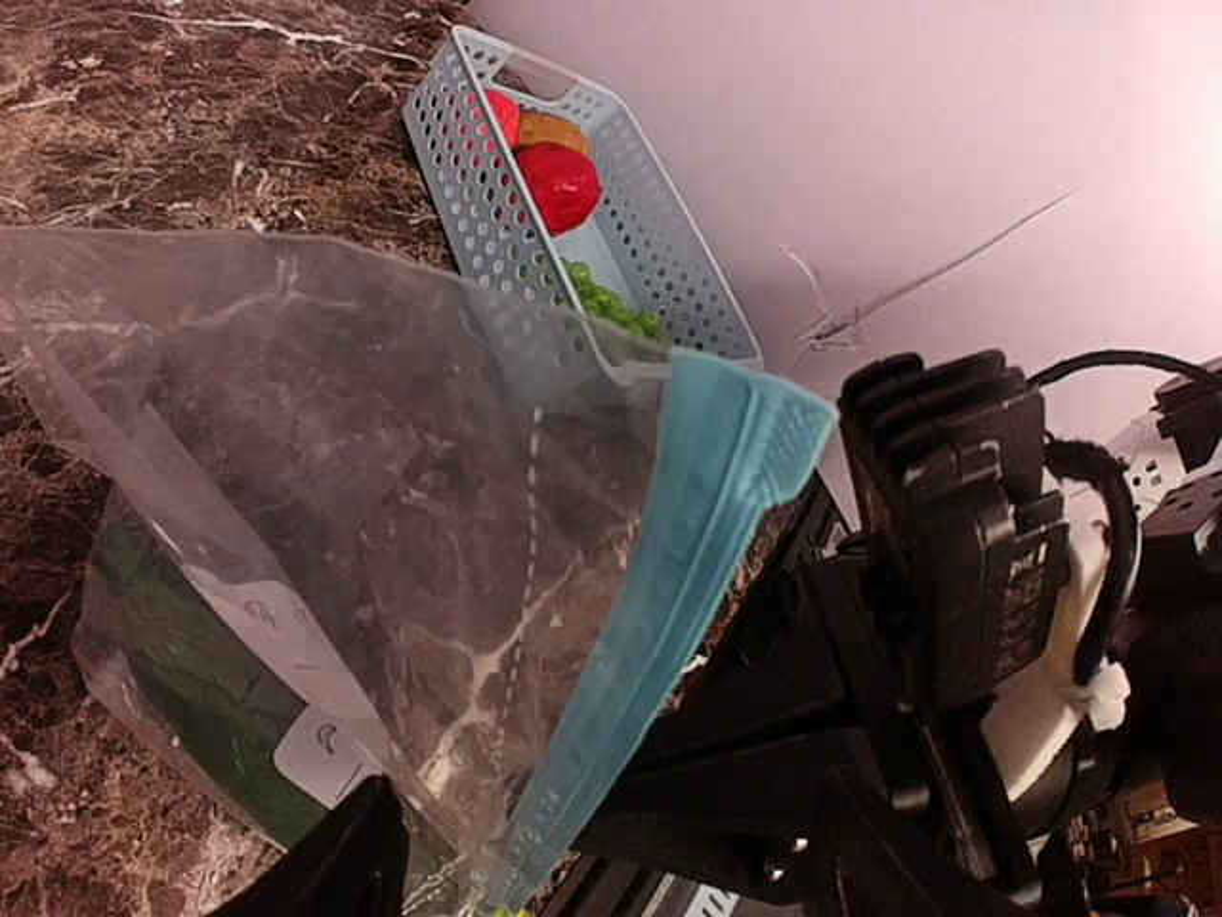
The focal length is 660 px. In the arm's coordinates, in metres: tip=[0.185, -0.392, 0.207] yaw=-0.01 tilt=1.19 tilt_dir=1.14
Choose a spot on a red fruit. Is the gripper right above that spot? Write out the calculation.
Red fruit: pixel (562, 180)
Where the gripper would land: (256, 803)
Offset right in the image ≈ 0.081 m
Offset up in the image ≈ 0.399 m
Image right, in the arm's axes = (cos(yaw), sin(yaw)) = (cos(-0.01), sin(-0.01)) = (1.000, -0.010)
Image up, in the arm's axes = (-sin(yaw), cos(yaw)) = (0.010, 1.000)
Move = offset right × image right + offset up × image up = 0.081 × (1.000, -0.010) + 0.399 × (0.010, 1.000) = (0.085, 0.398) m
Target = tip + move = (0.185, -0.392) + (0.085, 0.398) = (0.270, 0.006) m
Length of the move = √(0.085² + 0.398²) = 0.407 m
Lined up (within 0.02 m)? 0.407 ≥ 0.02, so no
